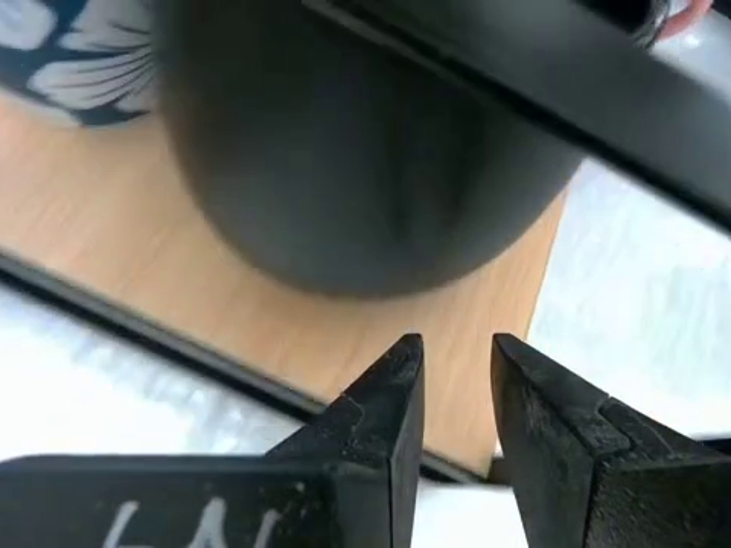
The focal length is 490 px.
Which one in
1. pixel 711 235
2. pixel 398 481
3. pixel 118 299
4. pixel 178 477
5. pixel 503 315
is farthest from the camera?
pixel 711 235

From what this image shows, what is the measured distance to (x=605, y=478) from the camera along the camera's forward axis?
54 mm

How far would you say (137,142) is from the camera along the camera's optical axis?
16.5 cm

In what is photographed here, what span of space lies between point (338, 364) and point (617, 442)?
0.330ft

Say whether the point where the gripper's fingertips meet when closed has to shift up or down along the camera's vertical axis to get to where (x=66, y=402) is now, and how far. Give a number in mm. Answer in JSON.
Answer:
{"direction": "down", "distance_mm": 23}

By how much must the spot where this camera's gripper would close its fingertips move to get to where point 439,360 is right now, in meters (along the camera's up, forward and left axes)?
(-0.008, 0.051, -0.003)

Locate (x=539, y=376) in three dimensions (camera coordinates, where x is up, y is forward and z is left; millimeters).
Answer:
(-17, 81, -30)

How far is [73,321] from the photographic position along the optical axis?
0.184 meters

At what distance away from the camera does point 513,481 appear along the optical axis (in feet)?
0.287

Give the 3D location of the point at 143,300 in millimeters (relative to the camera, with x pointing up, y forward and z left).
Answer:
(-8, 147, 63)

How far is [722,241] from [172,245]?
0.304m

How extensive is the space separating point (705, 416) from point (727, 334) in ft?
0.177

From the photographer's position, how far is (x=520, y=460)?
3.32 inches

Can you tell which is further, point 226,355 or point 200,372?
point 200,372

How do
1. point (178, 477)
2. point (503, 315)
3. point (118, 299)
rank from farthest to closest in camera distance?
point (503, 315) → point (118, 299) → point (178, 477)

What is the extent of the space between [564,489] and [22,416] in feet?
0.571

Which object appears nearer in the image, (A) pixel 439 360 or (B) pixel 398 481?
(B) pixel 398 481

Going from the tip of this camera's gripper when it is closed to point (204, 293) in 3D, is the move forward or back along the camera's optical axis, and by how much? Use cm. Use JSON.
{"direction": "forward", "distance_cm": 4.4}

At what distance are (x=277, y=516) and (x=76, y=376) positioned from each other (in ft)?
0.555

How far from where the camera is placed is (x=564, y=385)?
0.254 ft

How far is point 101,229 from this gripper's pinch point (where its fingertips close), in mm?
113

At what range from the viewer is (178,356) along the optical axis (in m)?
0.186

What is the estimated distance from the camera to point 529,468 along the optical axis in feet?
0.262

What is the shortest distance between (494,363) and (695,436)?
0.190m

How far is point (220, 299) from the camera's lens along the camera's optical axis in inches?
5.99

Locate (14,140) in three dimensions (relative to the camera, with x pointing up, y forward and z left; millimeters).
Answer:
(40, 157, 104)
